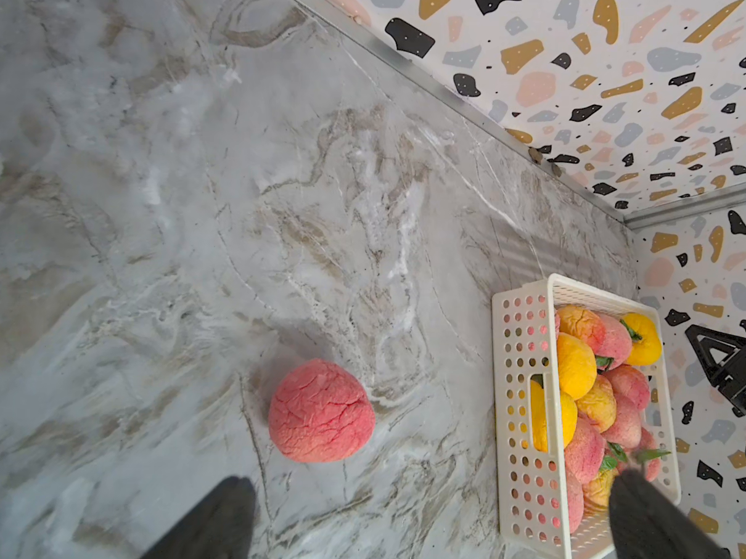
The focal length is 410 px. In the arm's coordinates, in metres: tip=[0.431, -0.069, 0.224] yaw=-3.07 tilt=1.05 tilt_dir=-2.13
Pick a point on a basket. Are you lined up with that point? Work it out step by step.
Basket: pixel (519, 336)
Going straight down, the gripper lands at: (168, 440)
Gap right in the picture ~ 0.294 m
Gap up in the picture ~ 0.077 m
Picture right, in the arm's axes = (cos(yaw), sin(yaw)) = (cos(-3.07), sin(-3.07)) = (-0.997, -0.072)
Picture up, in the arm's axes = (-sin(yaw), cos(yaw)) = (0.072, -0.997)
Move = gap right * picture right + gap up * picture up = 0.294 * (-0.997, -0.072) + 0.077 * (0.072, -0.997) = (-0.288, -0.098) m
New position = tip + move = (0.431, -0.069) + (-0.288, -0.098) = (0.143, -0.167) m
Length of the move = sqrt((-0.288)**2 + (-0.098)**2) = 0.304 m
Lined up (within 0.02 m)? 0.304 >= 0.02, so no
